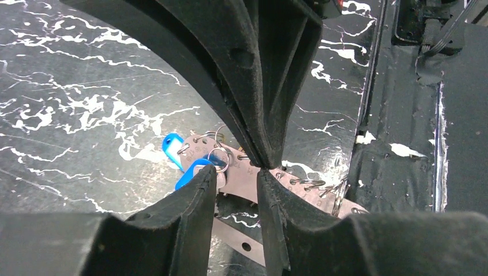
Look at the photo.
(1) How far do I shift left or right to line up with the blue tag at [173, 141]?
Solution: 6.1 cm to the left
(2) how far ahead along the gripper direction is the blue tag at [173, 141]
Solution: 7.0 cm
